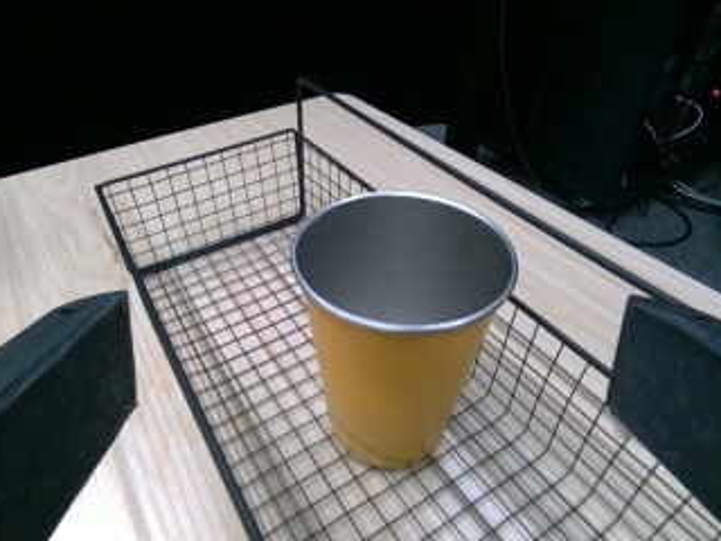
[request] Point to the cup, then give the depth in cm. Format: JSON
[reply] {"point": [402, 339], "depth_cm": 15.9}
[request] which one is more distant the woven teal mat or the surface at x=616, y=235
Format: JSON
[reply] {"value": null}
